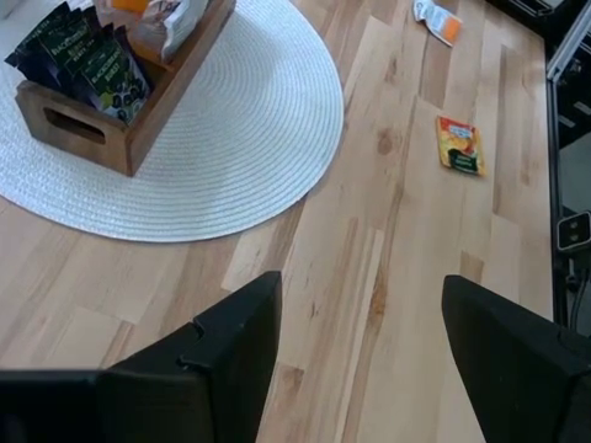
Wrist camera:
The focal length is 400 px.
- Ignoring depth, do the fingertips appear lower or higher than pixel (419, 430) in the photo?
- Higher.
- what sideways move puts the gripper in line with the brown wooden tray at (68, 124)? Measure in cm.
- Left 20.4 cm.
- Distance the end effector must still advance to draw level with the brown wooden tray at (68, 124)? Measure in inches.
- 7.7 in.
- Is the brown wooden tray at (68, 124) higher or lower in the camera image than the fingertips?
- Higher.
